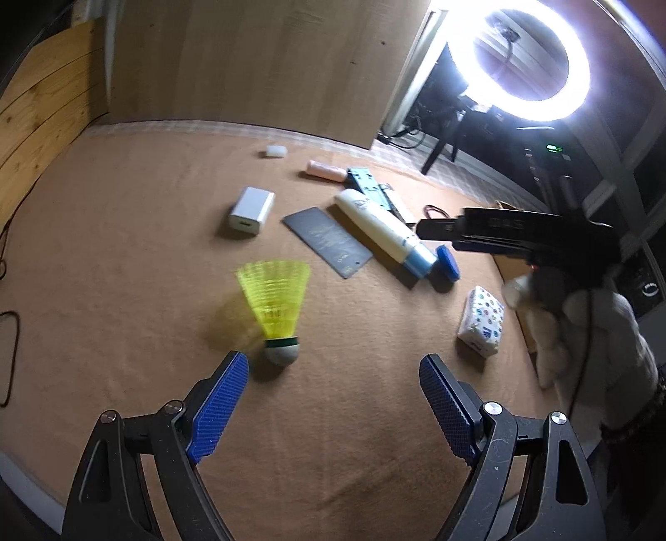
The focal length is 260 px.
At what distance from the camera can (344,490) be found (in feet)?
0.517

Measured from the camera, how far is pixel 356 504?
153 millimetres

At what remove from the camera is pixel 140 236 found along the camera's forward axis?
0.212m

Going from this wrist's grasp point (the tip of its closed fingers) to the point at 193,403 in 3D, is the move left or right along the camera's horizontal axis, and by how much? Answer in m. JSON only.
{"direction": "left", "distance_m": 0.049}

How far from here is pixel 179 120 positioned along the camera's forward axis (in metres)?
0.331

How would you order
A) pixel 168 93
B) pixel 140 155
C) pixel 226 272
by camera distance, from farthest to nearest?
pixel 168 93 > pixel 140 155 > pixel 226 272

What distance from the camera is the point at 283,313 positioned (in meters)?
0.190

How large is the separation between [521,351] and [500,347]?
5.7 centimetres

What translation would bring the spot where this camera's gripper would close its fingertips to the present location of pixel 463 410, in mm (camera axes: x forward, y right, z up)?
(-59, 44, -8)

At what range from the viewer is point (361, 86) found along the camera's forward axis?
33.3 centimetres

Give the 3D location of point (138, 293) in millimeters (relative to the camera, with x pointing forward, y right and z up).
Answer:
(186, -181, -8)

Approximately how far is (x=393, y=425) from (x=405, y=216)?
0.259 m

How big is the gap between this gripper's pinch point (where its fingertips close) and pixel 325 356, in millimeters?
89

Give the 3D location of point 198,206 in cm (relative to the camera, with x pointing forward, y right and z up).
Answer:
(25.2, -15.4, 8.8)

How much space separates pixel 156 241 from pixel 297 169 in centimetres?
21.1

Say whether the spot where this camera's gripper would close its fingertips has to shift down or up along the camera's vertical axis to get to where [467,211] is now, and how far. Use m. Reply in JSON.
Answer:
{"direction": "up", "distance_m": 0.084}

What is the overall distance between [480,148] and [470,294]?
20.27 inches

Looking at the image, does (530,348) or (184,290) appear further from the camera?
(530,348)

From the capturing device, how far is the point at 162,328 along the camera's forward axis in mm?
180

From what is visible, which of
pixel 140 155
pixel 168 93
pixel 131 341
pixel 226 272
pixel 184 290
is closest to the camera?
pixel 131 341

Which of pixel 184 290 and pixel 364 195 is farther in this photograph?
pixel 364 195

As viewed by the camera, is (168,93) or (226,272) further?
(168,93)

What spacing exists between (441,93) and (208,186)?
481 millimetres

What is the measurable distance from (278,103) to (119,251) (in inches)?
13.27

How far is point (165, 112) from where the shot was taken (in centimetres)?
31.4

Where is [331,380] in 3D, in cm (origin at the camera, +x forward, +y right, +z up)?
(20.5, -0.3, -8.1)

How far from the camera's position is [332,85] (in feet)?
1.084
